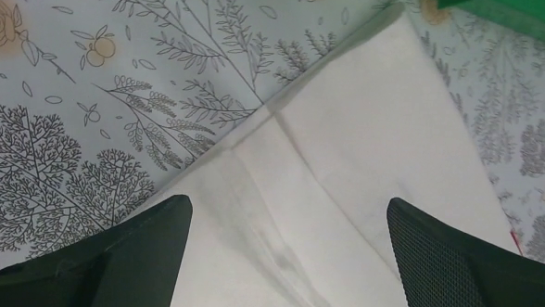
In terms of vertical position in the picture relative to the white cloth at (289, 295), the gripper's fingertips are further up.
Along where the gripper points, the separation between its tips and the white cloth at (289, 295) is 0.012 meters.
